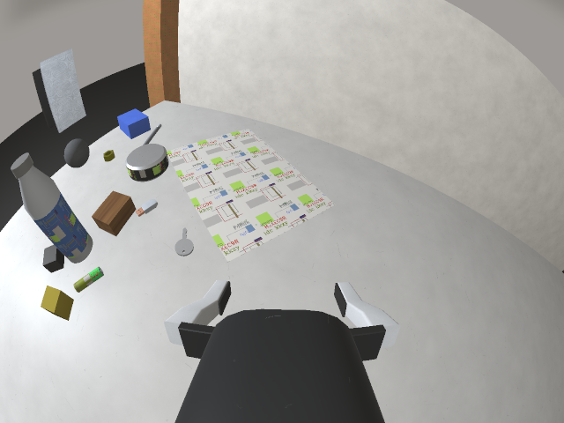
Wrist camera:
How far to the left or right of where the gripper is pointing is the sheet of paper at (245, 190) (centimeters)?
6.5 cm left

I want to know the distance between the gripper fingertips and the block at (53, 259). Use centimeters.
33.8 cm

up or down in the picture so the gripper points at the block at (114, 212)
up

Q: lateral offset of the plug from the end effector's fingertips. Use centimeters.
21.4 cm left

Which side of the fingers is the key on, and how far over (centimeters)?
13.5 cm left

Alignment to the battery, two components please: lateral and vertical. Use centimeters.
25.9 cm left, 4.3 cm down

Tell me whether the block at (114, 212) sits left of the fingers.
yes

Is the block at (57, 302) positioned less than 37 cm from the arm's fingertips?
yes

